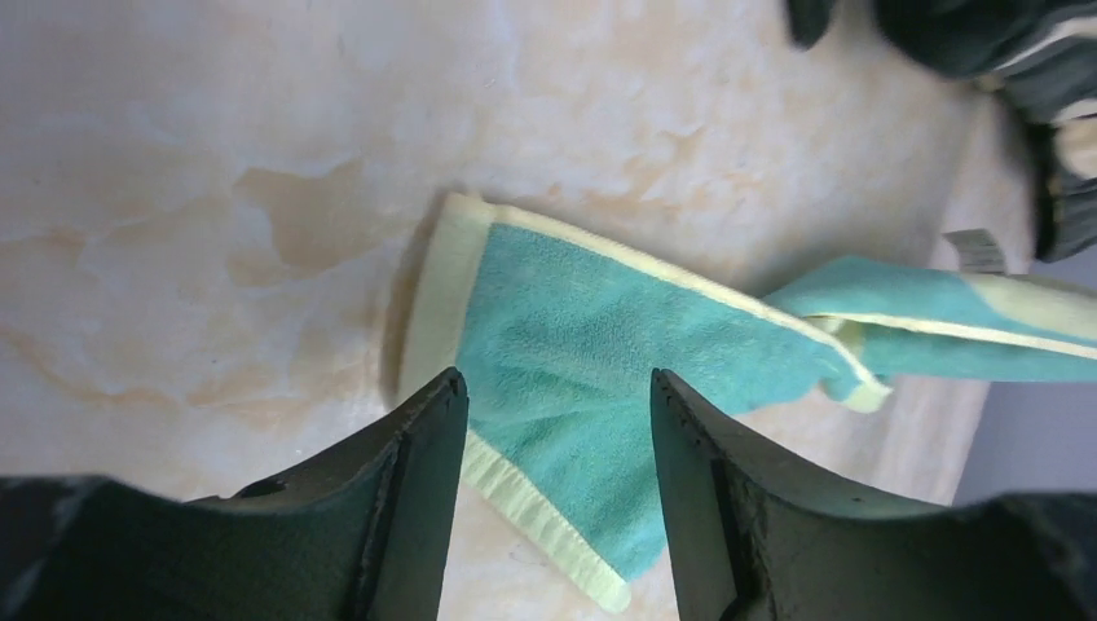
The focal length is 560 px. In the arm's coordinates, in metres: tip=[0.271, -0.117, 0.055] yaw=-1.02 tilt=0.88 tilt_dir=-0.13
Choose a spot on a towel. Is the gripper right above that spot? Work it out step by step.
Towel: pixel (550, 309)
Going straight down, the gripper lands at: (480, 346)
Offset right in the picture ≈ 0.026 m
Offset up in the picture ≈ 0.010 m
Picture right, in the arm's axes = (cos(yaw), sin(yaw)) = (cos(-1.02), sin(-1.02)) = (0.523, -0.852)
Picture up, in the arm's axes = (-sin(yaw), cos(yaw)) = (0.852, 0.523)
Move = offset right × picture right + offset up × picture up = 0.026 × (0.523, -0.852) + 0.010 × (0.852, 0.523) = (0.022, -0.017) m
Goal = tip + move = (0.271, -0.117) + (0.022, -0.017) = (0.293, -0.134) m
Distance to move = √(0.022² + (-0.017)²) = 0.028 m
Lined up (within 0.02 m)? 0.028 ≥ 0.02, so no
